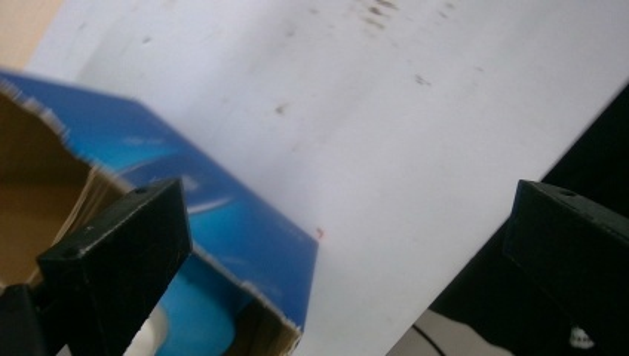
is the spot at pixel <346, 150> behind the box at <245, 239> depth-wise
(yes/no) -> Yes.
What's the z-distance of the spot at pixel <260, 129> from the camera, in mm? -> The camera is 335 millimeters from the spot at pixel <260, 129>.
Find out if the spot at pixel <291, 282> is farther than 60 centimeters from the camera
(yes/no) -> No.
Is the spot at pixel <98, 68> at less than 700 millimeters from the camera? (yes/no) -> Yes.
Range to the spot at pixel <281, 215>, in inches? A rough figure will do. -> About 13 inches.
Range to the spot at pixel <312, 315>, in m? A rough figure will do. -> Estimated at 0.36 meters.
